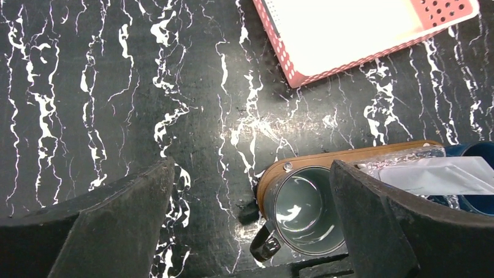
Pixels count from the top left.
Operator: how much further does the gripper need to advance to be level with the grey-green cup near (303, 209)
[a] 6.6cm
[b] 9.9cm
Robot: a
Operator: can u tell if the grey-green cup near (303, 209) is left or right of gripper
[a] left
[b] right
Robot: b
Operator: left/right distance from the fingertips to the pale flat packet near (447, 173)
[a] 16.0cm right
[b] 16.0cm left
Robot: a
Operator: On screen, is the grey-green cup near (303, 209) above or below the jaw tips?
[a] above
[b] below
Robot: b
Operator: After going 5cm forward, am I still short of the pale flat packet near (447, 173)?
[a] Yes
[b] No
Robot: b
